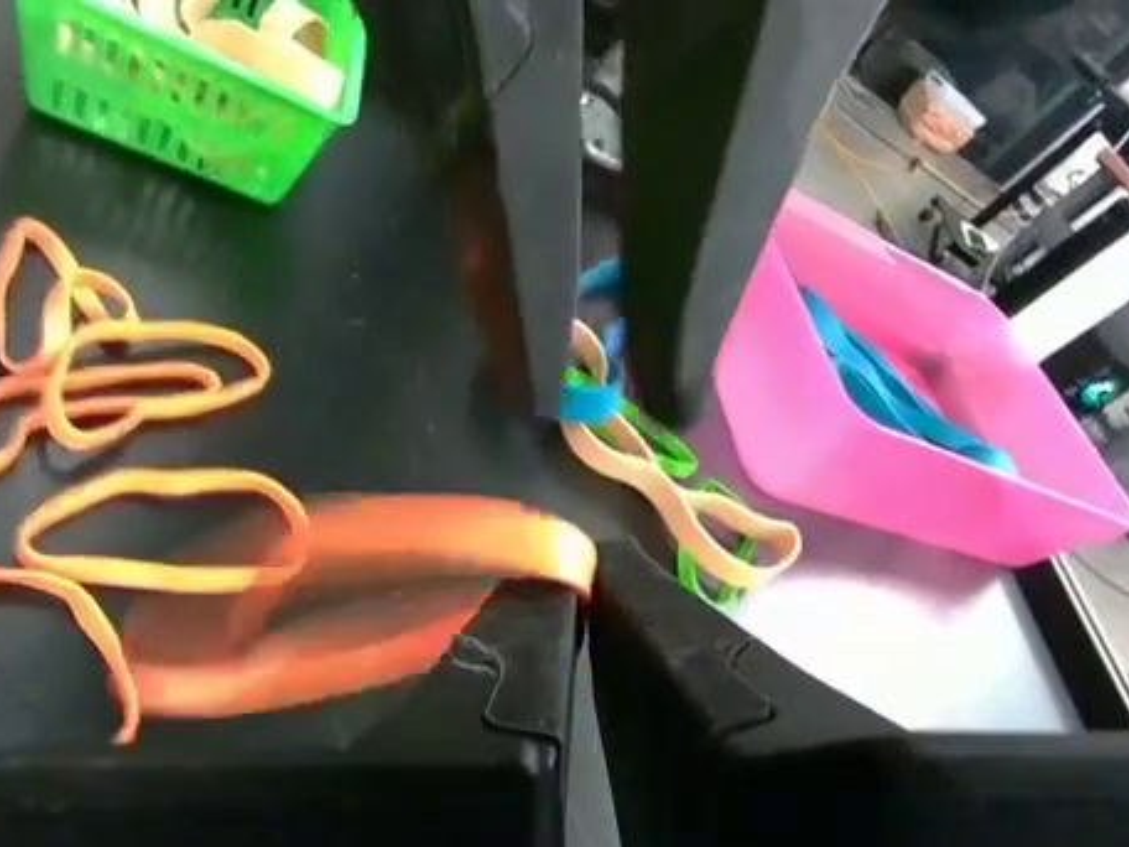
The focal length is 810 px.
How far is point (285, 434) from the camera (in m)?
0.259
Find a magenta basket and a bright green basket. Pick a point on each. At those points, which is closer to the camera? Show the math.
Magenta basket: pixel (825, 459), depth: about 36.0 cm
Bright green basket: pixel (127, 82), depth: about 26.9 cm
Depths: 26.9 < 36.0
Closer: bright green basket
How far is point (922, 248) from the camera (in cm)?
362.9
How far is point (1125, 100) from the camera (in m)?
3.254
